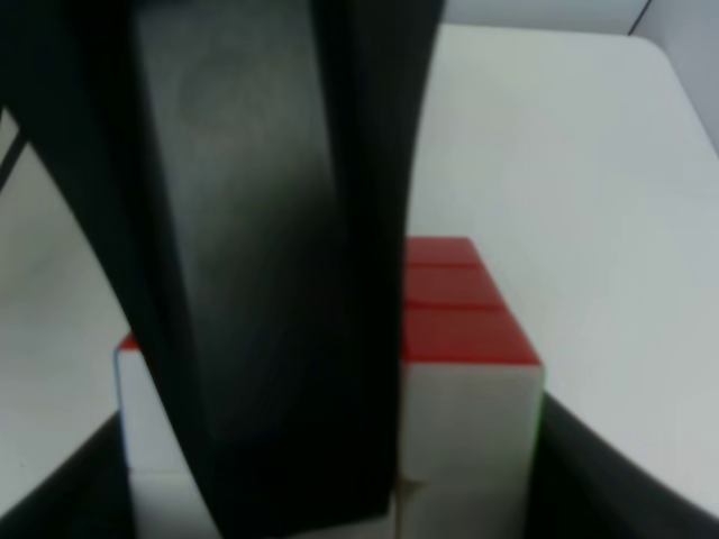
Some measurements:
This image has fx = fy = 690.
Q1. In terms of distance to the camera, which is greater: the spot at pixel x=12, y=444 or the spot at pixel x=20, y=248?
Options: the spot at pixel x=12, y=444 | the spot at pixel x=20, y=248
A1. the spot at pixel x=20, y=248

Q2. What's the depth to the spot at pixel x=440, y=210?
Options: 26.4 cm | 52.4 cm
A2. 52.4 cm

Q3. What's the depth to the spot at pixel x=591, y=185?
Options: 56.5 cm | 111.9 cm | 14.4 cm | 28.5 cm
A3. 56.5 cm

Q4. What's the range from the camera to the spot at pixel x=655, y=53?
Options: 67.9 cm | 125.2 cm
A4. 67.9 cm

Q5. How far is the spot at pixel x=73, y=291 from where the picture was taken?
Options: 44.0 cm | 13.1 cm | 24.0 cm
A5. 44.0 cm

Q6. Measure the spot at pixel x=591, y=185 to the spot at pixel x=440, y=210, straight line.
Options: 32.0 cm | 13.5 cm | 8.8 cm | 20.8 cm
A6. 13.5 cm

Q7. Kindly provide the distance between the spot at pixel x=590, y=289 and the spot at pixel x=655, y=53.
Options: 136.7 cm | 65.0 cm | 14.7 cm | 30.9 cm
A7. 30.9 cm

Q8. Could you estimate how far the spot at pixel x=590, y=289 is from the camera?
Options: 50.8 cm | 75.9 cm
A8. 50.8 cm

